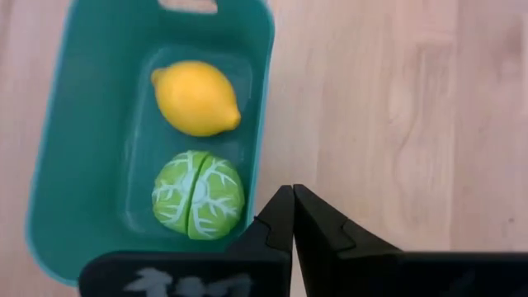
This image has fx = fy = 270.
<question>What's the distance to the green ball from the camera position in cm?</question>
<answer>14.0</answer>
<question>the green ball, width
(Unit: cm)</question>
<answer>5.1</answer>
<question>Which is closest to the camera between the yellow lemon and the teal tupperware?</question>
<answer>yellow lemon</answer>
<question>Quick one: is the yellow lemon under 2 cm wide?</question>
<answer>No.</answer>
